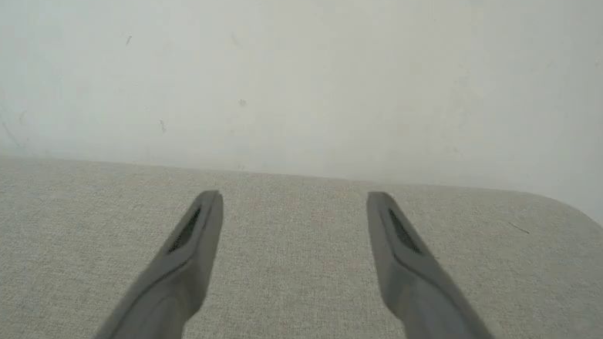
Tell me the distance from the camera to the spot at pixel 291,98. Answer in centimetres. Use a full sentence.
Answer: The spot at pixel 291,98 has a depth from the camera of 52.9 cm.
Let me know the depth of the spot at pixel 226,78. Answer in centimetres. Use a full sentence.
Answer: The camera is separated from the spot at pixel 226,78 by 52.0 cm.
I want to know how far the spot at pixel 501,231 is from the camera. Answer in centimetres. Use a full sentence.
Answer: Along the camera's viewing axis, the spot at pixel 501,231 is 38.3 cm out.
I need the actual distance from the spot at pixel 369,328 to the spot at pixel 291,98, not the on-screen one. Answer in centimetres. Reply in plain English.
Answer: Straight-line distance, the spot at pixel 369,328 to the spot at pixel 291,98: 34.2 cm.
